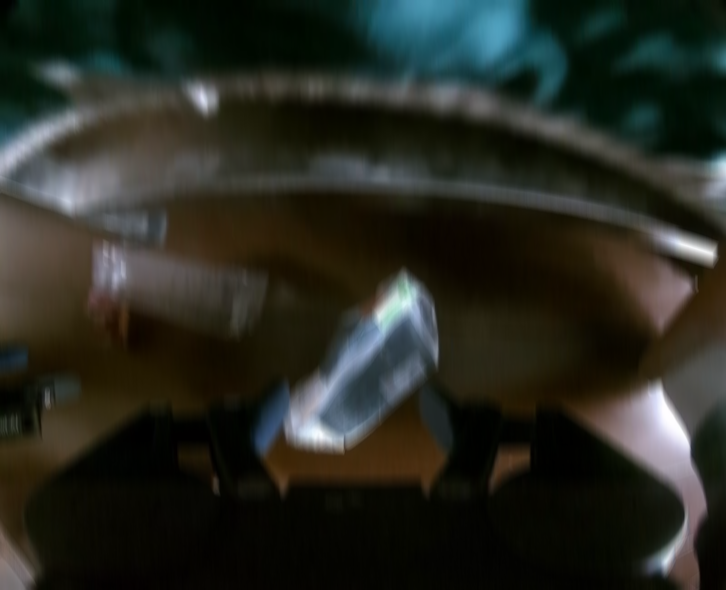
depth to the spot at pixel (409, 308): 7.7 in
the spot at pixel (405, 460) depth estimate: 9.1 in
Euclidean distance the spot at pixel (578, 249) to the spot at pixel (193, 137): 10.9 in
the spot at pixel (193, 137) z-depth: 5.6 in
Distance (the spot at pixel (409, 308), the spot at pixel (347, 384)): 2.3 in
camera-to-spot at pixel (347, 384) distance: 7.9 in
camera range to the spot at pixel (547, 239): 9.0 in
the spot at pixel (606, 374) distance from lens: 8.7 in
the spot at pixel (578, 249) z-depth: 8.9 in
